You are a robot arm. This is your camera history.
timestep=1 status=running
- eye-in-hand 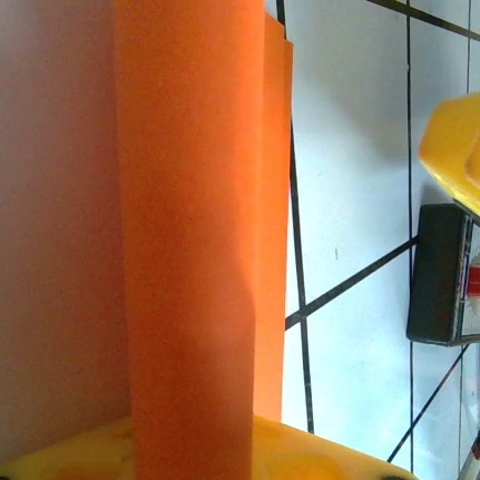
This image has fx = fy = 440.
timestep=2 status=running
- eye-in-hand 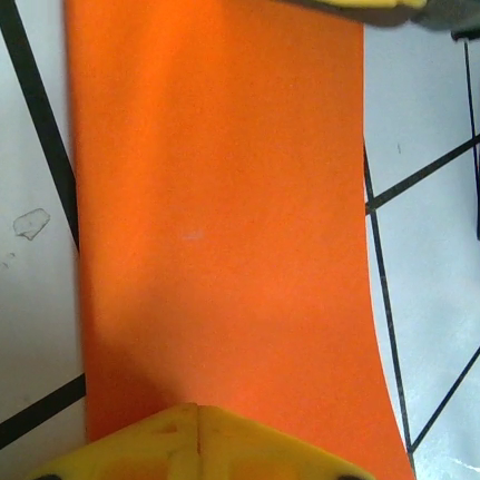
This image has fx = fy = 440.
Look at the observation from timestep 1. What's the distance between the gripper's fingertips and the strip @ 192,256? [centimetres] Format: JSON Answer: {"estimate_cm": 6.0}
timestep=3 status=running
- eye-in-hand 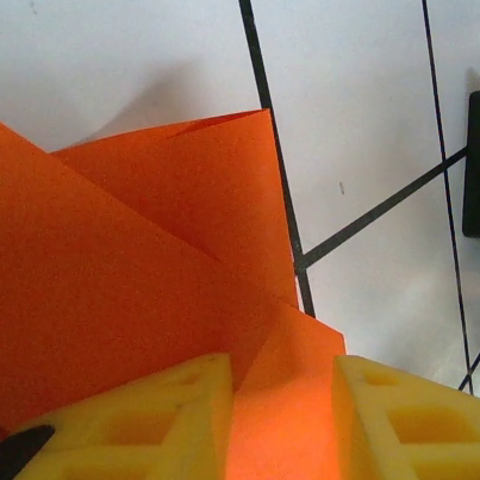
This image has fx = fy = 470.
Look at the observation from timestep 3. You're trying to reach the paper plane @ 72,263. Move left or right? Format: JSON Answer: {"estimate": "left"}
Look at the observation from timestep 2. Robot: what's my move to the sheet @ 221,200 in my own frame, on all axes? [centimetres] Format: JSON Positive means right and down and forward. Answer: {"right_cm": 0.7, "down_cm": -4.2, "forward_cm": 2.7}
